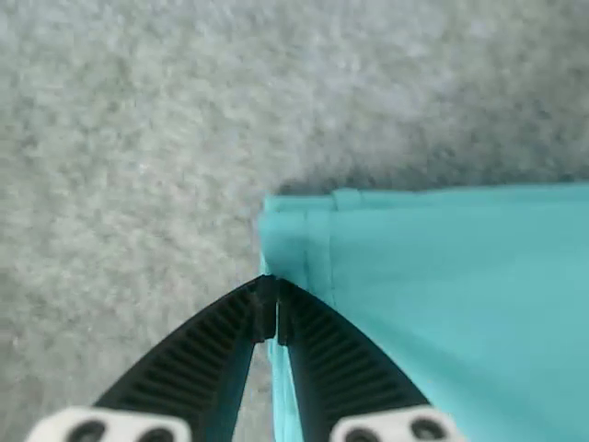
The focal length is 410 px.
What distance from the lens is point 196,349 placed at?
3.74 inches

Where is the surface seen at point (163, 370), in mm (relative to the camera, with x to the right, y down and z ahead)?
(-30, 31, 88)

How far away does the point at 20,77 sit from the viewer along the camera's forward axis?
0.366 ft

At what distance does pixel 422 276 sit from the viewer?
12.8cm

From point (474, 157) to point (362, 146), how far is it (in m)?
0.032

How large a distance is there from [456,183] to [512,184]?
0.052ft

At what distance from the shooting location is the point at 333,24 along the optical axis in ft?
0.349

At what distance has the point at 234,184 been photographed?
0.123 metres

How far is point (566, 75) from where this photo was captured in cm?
11.1

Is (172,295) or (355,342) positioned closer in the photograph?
(355,342)

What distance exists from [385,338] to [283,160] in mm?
66

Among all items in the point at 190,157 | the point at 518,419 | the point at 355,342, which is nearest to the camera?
the point at 355,342

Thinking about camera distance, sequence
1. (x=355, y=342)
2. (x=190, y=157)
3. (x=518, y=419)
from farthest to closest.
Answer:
(x=518, y=419)
(x=190, y=157)
(x=355, y=342)

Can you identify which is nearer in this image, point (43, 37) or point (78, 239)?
point (43, 37)

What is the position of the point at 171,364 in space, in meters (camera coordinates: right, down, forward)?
(-0.029, 0.031, 0.090)

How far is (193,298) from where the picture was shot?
0.140m

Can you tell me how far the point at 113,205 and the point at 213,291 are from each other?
41 millimetres

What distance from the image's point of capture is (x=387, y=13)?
0.105 m

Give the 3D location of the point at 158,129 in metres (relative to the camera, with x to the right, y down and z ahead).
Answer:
(-0.041, -0.026, 0.117)

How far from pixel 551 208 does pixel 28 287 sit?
0.166m

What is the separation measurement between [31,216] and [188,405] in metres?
0.086

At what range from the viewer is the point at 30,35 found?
107 mm

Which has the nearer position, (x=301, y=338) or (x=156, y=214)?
(x=301, y=338)
